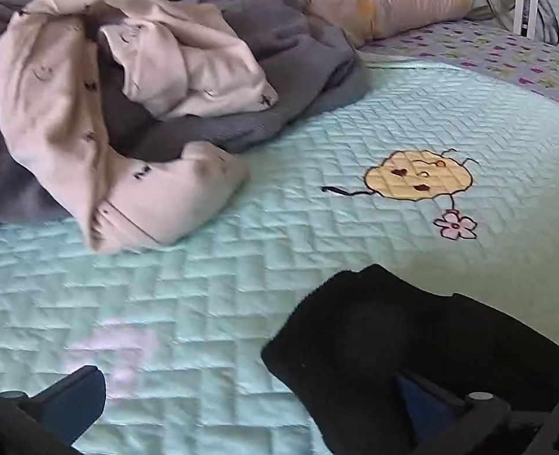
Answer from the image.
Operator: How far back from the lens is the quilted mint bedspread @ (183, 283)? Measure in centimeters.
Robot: 23.7 centimeters
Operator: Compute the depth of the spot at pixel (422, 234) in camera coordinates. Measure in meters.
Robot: 0.269 meters
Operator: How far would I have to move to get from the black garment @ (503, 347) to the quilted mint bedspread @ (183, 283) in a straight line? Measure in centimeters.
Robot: 16.7 centimeters
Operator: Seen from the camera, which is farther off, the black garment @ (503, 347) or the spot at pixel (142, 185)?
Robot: the spot at pixel (142, 185)
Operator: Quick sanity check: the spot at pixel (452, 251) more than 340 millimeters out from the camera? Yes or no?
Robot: no
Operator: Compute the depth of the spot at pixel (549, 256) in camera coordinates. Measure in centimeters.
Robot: 24.8 centimeters
